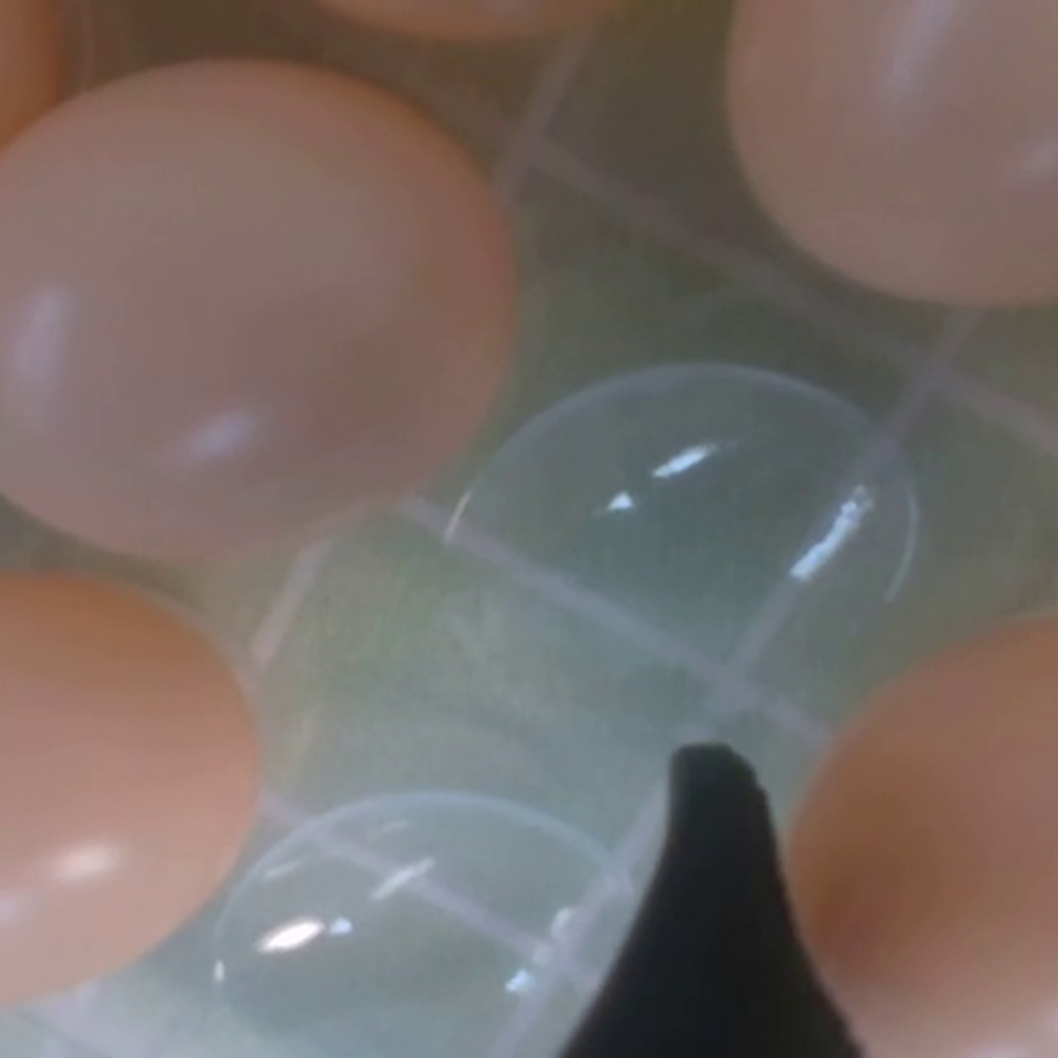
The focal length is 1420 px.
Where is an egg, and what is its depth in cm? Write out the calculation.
Pixel: (22, 751)
Endpoints: (24, 577), (24, 998)
Span in pixels = 998 - 577 = 421 px
Real span ≈ 3.8 cm
Distance = focal length · real span / span in pixels = 1420 · 3.8 / 421 = 12.8 cm
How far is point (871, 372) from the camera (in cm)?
14.1
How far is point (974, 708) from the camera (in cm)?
12.7
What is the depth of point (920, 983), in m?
0.120
